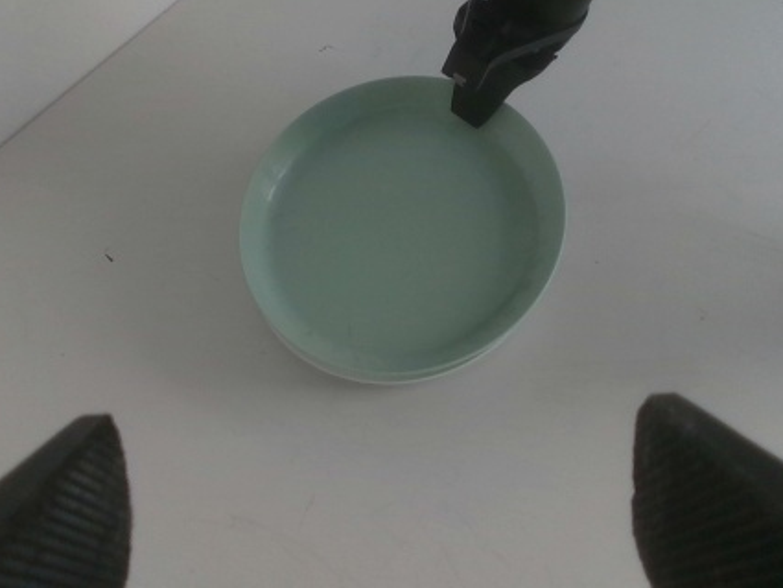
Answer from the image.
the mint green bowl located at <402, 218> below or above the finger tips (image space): Above.
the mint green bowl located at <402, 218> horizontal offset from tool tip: 2.5 centimeters to the right.
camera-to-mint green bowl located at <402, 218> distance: 54.6 centimeters.
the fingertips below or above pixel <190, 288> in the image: Below.
